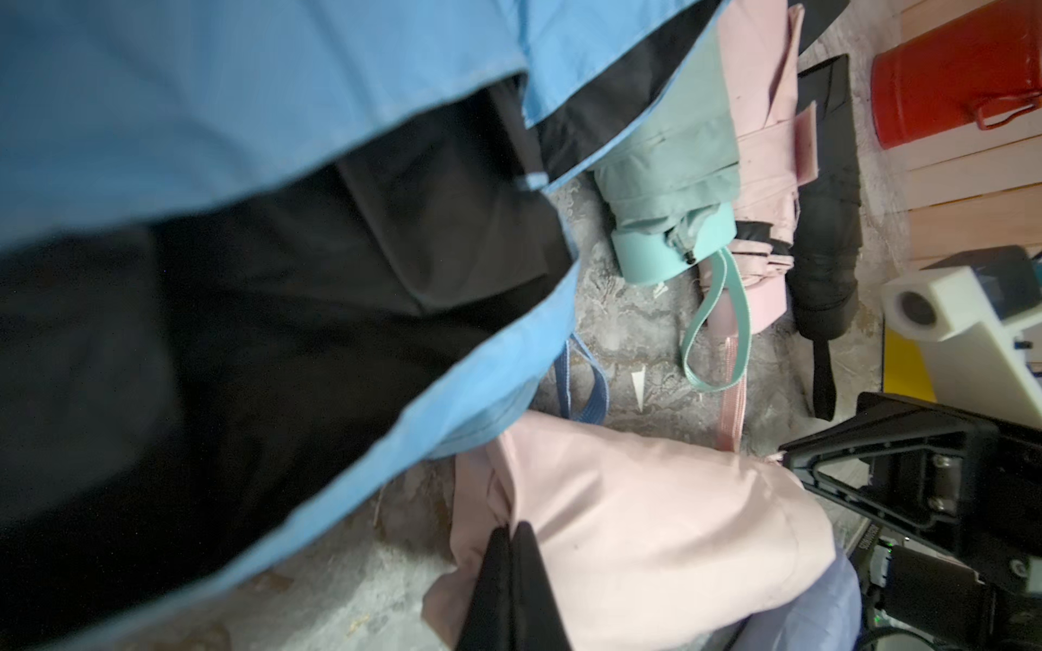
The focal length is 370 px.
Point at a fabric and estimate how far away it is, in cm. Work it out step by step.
Position in the image: (826, 245)
Edge pixels: (818, 417), (831, 59)
Size in pixels = √((831 − 818)² + (417 − 59)²) = 358 px
True size ≈ 22.3 cm
Distance from the camera = focal length × true size / size in pixels = 370 × 22.3 / 358 = 23.0 cm
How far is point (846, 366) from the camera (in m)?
0.330
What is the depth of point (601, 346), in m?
0.158
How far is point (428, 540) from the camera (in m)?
0.116
